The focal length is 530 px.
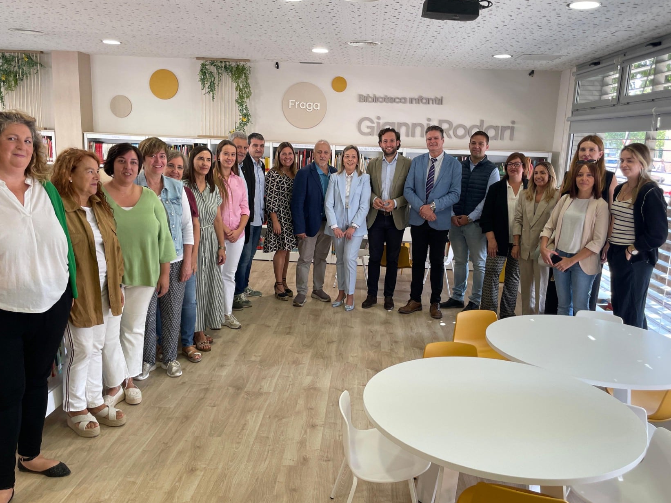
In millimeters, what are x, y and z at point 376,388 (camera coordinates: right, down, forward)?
(169, 559, 2186)

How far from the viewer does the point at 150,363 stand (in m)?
3.88

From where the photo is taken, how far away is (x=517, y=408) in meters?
2.06

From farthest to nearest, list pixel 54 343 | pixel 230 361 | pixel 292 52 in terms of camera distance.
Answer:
pixel 292 52 > pixel 230 361 > pixel 54 343

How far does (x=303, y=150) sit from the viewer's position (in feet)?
24.9

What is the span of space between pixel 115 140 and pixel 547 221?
20.1 ft

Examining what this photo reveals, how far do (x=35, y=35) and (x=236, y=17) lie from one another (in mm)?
2793

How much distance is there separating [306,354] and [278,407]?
0.93 metres

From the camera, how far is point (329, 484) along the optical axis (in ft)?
8.90

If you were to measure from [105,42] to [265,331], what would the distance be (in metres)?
4.07

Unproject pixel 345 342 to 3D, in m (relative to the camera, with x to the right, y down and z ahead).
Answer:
(0.09, 0.80, 4.69)

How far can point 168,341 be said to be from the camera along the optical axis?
3.88 metres

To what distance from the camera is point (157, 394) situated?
3.58 meters

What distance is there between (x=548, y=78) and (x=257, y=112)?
4.10 meters

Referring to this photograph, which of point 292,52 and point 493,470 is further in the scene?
point 292,52

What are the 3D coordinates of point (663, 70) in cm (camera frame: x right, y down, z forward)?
(291, -161, 481)

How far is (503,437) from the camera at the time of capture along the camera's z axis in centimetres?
185

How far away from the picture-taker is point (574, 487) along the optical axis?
207cm

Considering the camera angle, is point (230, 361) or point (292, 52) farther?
point (292, 52)

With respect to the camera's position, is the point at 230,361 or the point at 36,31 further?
the point at 36,31

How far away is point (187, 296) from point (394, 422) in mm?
2492

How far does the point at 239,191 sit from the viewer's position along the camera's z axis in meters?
4.48

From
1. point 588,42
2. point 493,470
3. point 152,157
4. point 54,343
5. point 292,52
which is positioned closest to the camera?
point 493,470
